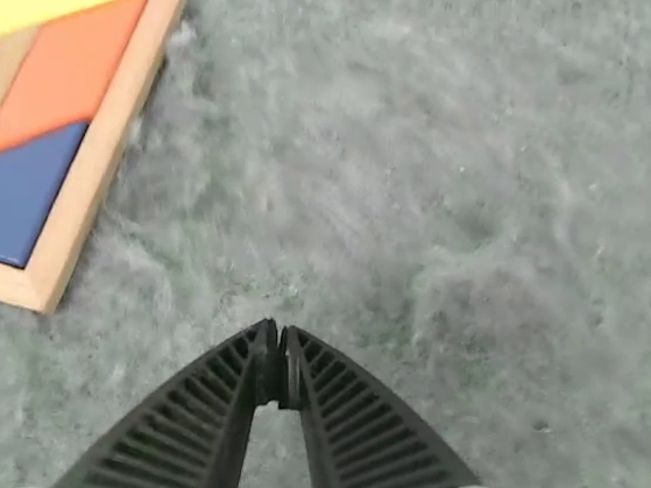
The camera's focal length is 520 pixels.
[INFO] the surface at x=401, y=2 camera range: 21.4 cm.
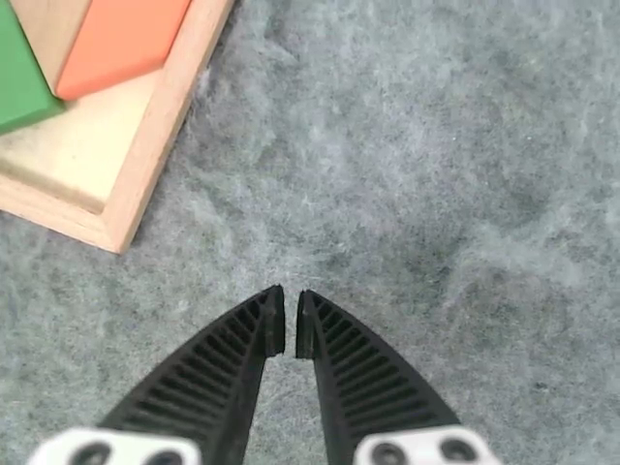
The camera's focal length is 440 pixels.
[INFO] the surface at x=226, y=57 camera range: 14.8 cm.
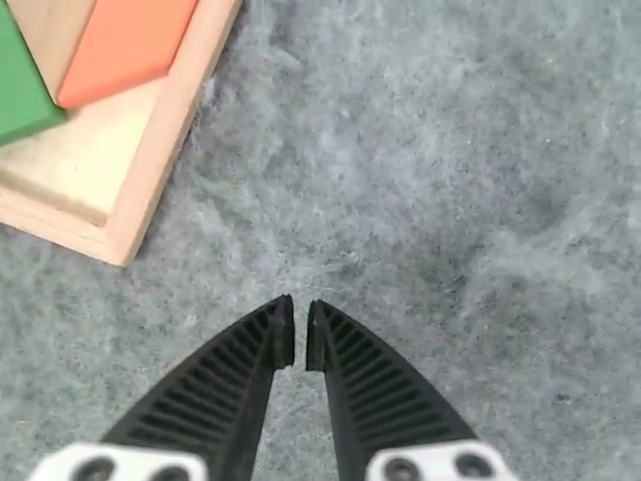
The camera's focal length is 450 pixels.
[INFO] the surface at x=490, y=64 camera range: 15.6 cm.
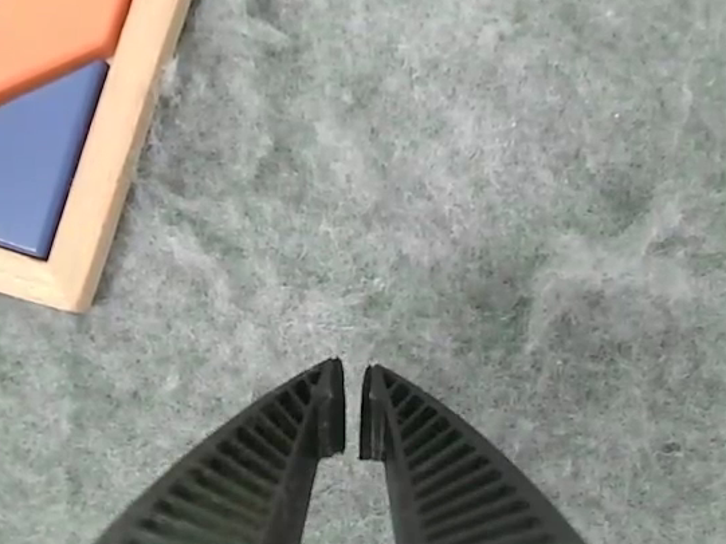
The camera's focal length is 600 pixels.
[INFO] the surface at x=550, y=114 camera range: 16.2 cm.
